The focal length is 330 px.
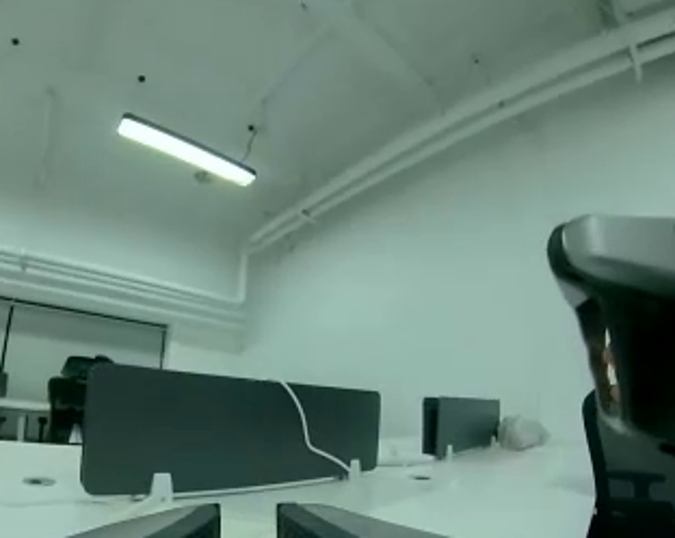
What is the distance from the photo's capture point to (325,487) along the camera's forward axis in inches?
26.63

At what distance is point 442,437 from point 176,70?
120.24 inches

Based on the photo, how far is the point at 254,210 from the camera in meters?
4.099

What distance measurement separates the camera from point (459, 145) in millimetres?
2861

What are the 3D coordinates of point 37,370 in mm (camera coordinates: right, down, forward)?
(-3001, 902, 2300)

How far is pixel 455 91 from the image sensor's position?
281.2 cm

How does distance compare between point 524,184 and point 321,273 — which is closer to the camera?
point 524,184

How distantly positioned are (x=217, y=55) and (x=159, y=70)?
0.497m

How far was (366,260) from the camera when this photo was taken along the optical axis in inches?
122.44

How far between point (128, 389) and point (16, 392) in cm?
333.3

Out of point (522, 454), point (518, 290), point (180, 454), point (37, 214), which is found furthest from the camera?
point (37, 214)

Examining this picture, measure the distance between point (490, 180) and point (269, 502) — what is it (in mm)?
2692

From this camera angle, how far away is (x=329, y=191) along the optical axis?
10.328 ft

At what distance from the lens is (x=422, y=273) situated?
2.700 meters

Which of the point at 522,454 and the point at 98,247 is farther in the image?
the point at 98,247

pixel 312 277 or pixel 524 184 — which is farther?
pixel 312 277

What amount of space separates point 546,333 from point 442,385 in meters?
0.764

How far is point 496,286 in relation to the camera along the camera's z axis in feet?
7.526

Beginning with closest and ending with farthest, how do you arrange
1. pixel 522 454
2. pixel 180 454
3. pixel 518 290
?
pixel 180 454
pixel 522 454
pixel 518 290

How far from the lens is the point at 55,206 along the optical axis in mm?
2678

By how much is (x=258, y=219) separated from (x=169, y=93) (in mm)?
1962

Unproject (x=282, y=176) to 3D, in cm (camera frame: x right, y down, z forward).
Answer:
(-57.1, -103.1, 361.6)

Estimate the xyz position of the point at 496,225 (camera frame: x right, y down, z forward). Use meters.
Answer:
(1.153, -0.338, 2.443)
